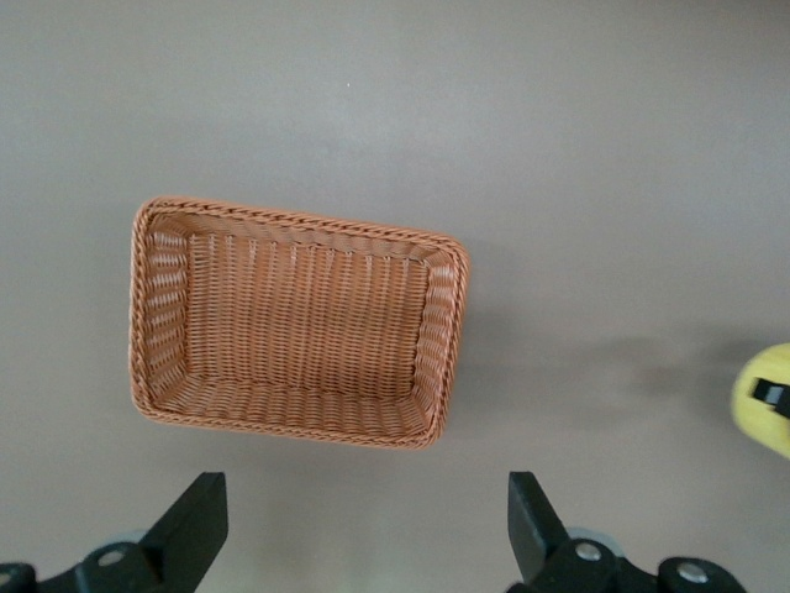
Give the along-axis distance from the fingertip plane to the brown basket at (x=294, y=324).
About 395 millimeters along the axis.

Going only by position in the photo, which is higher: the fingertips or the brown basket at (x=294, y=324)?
In the photo, the brown basket at (x=294, y=324) appears higher than the fingertips.

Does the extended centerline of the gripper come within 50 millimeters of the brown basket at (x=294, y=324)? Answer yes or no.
no

